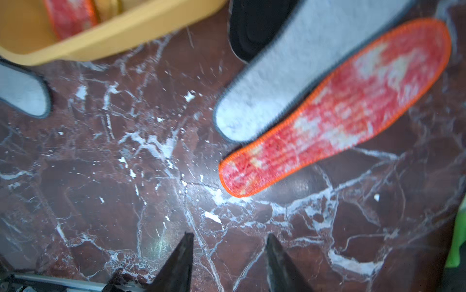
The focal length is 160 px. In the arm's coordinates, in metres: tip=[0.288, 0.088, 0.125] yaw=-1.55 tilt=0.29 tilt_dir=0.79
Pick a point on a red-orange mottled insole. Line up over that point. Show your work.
Red-orange mottled insole: pixel (368, 92)
Going straight down, the gripper lands at: (246, 167)
Gap right in the image ≈ 0.112 m
Gap up in the image ≈ 0.081 m
Image right, in the arm's axes = (cos(yaw), sin(yaw)) = (cos(-1.55), sin(-1.55)) = (0.021, -1.000)
Image up, in the arm's axes = (-sin(yaw), cos(yaw)) = (1.000, 0.021)
Move = gap right × image right + gap up × image up = 0.112 × (0.021, -1.000) + 0.081 × (1.000, 0.021) = (0.083, -0.110) m
Goal = tip + move = (0.288, 0.088) + (0.083, -0.110) = (0.371, -0.022) m
Distance to move = √(0.083² + (-0.110)²) = 0.138 m
Lined up before moving (within 0.02 m)? 0.138 ≥ 0.02, so no
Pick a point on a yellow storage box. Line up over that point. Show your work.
Yellow storage box: pixel (112, 35)
Going straight down, the gripper lands at: (246, 167)
Gap right in the image ≈ -0.102 m
Gap up in the image ≈ 0.117 m
Image right, in the arm's axes = (cos(yaw), sin(yaw)) = (cos(-1.55), sin(-1.55)) = (0.021, -1.000)
Image up, in the arm's axes = (-sin(yaw), cos(yaw)) = (1.000, 0.021)
Move = gap right × image right + gap up × image up = -0.102 × (0.021, -1.000) + 0.117 × (1.000, 0.021) = (0.115, 0.104) m
Goal = tip + move = (0.288, 0.088) + (0.115, 0.104) = (0.403, 0.192) m
Distance to move = √(0.115² + 0.104²) = 0.155 m
Lined up before moving (within 0.02 m)? 0.155 ≥ 0.02, so no
